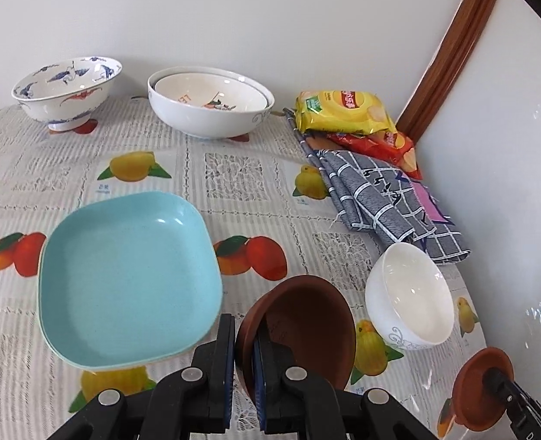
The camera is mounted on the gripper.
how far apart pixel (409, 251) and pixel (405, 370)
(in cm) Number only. 14
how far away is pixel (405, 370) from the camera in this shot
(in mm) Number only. 240
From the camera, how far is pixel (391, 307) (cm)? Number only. 22
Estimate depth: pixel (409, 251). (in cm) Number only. 28
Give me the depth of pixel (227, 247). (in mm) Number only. 265
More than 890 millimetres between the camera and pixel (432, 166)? No.
